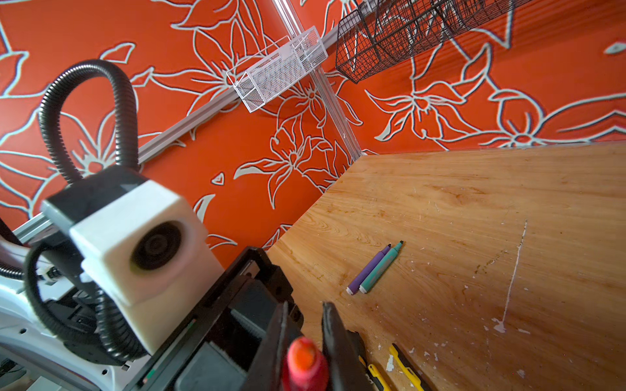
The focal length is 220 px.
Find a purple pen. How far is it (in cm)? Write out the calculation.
Position in the image: (367, 270)
Edges: (349, 293), (387, 245)
Apparent size = √((387 − 349)² + (293 − 245)²) = 61 px
Physical size ≈ 11.8 cm
Distance = focal length × physical size ÷ apparent size = 220 × 11.8 ÷ 61 = 42.6 cm
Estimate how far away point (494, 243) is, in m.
0.341
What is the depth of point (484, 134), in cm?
52.5
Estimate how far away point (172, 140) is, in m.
0.586
